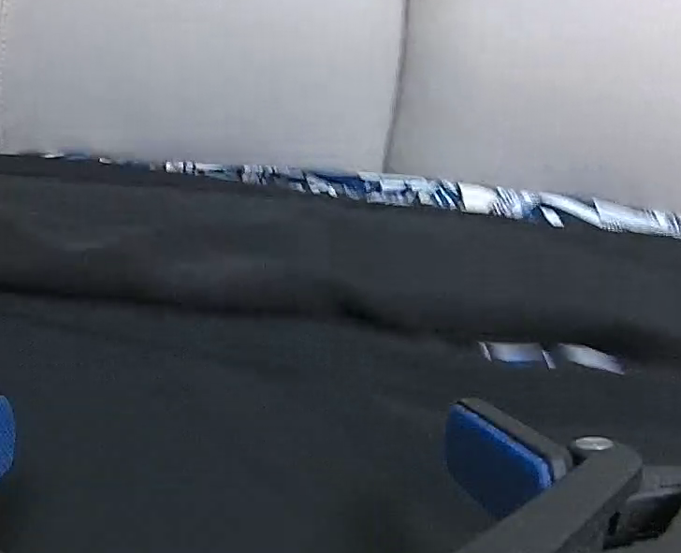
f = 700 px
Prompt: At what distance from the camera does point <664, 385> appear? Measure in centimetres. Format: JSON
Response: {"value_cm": 24.7}

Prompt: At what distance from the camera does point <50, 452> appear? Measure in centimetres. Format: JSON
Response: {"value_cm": 16.9}

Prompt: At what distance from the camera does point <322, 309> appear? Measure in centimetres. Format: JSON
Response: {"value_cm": 25.5}

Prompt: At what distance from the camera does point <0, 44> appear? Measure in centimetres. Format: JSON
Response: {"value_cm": 45.5}

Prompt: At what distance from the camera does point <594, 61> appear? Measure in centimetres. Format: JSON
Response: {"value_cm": 49.6}

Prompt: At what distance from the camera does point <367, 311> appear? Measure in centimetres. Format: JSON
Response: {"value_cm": 25.7}

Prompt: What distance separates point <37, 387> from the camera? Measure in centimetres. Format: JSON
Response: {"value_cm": 19.1}

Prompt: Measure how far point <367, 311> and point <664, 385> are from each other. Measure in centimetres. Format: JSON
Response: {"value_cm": 11.9}

